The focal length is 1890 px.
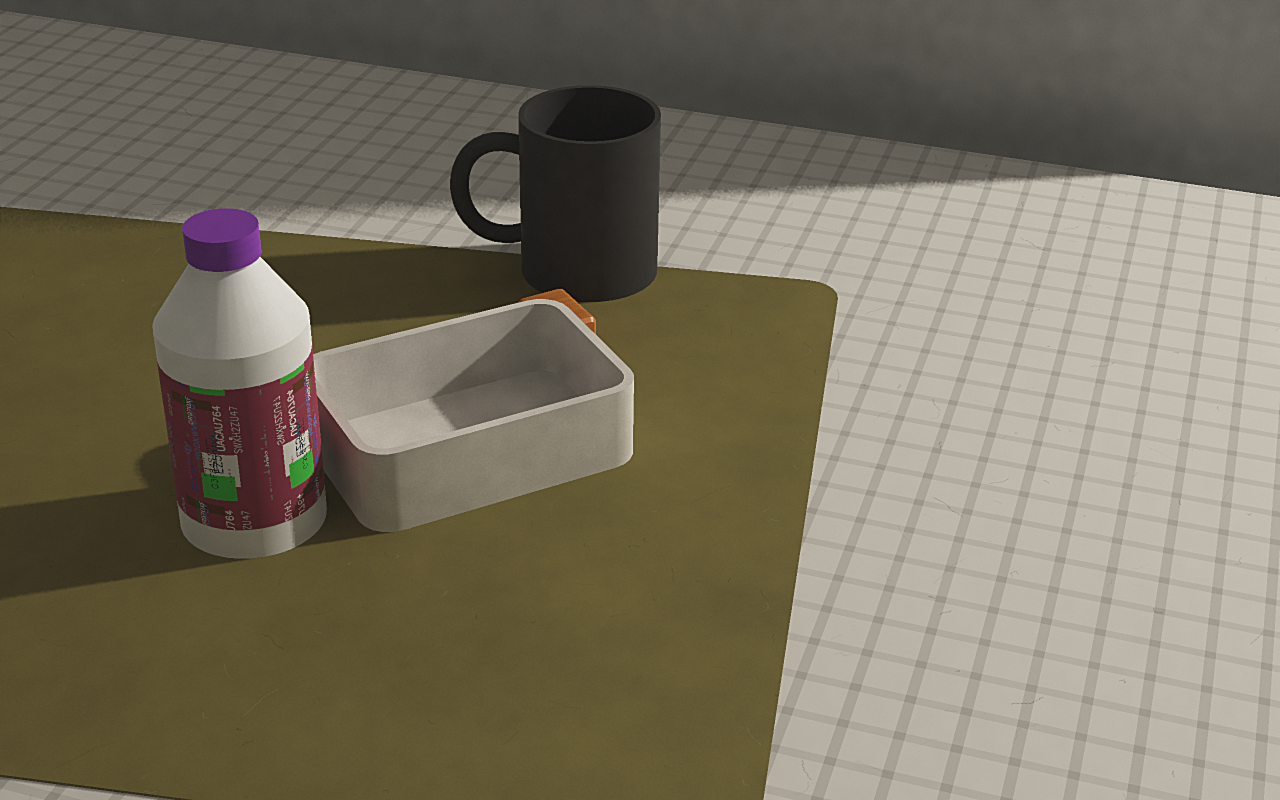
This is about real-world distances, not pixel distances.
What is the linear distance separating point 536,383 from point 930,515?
20.6cm

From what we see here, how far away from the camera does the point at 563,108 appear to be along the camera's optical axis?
3.318ft

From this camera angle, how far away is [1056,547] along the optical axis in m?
0.825

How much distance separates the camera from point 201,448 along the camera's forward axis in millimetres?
779

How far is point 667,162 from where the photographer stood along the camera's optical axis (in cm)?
114.5

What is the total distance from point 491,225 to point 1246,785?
19.39 inches

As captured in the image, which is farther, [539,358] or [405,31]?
[405,31]

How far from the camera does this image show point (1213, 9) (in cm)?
114.5

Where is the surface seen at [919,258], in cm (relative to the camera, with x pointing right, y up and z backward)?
(15.4, 7.8, -104.7)

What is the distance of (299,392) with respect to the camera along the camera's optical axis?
78.2cm

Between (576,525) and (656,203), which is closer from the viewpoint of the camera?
(576,525)

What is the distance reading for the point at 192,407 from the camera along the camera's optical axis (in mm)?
769

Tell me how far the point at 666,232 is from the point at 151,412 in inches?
12.39

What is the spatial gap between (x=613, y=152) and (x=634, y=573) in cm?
24.9

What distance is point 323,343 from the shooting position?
958 mm

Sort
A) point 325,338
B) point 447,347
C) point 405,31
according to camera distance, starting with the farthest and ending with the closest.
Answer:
point 405,31
point 325,338
point 447,347

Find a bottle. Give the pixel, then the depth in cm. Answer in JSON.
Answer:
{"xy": [239, 395], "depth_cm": 76.4}

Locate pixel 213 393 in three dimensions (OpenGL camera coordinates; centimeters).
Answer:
(-17.2, 0.3, -76.3)
